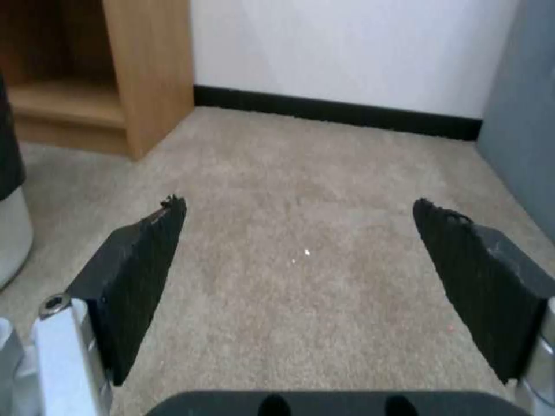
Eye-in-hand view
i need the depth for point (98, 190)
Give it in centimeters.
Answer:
52.0 cm
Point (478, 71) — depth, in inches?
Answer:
28.3 in
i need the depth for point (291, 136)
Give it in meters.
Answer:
0.745 m
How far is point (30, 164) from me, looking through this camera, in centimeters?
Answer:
57.3 cm
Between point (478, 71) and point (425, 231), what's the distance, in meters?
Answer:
0.801 m
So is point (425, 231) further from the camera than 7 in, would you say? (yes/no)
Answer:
no
